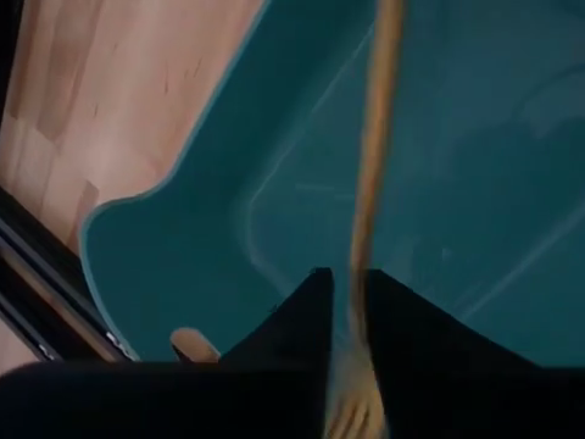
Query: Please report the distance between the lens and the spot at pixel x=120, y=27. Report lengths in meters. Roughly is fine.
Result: Close to 0.23 meters.
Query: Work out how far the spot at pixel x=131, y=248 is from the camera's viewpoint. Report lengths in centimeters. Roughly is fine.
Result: Around 15 centimeters.
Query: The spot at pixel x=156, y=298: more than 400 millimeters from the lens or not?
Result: No.
